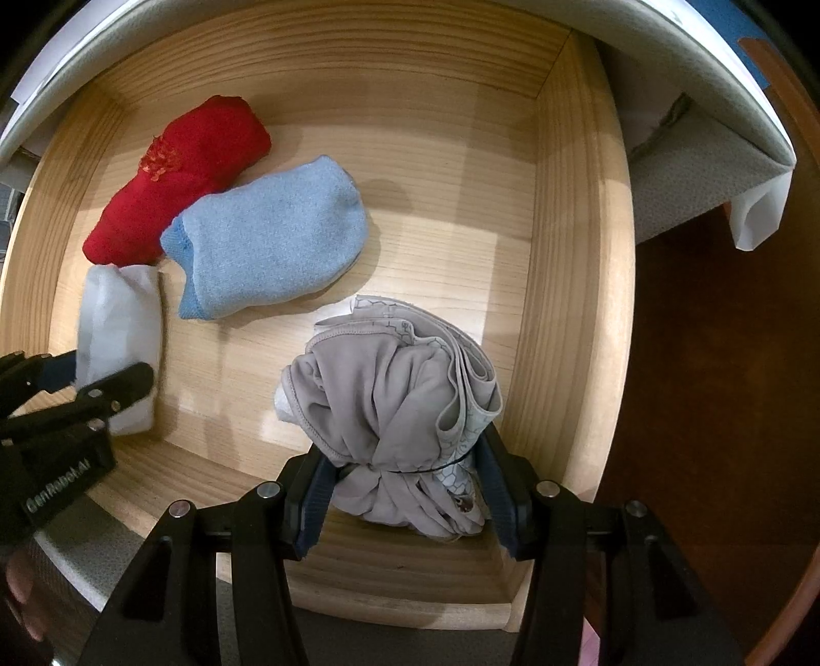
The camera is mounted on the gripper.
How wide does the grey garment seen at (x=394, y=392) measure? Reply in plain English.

It's about 60 millimeters across.

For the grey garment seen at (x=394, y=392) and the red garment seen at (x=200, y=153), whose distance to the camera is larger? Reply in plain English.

Looks like the red garment.

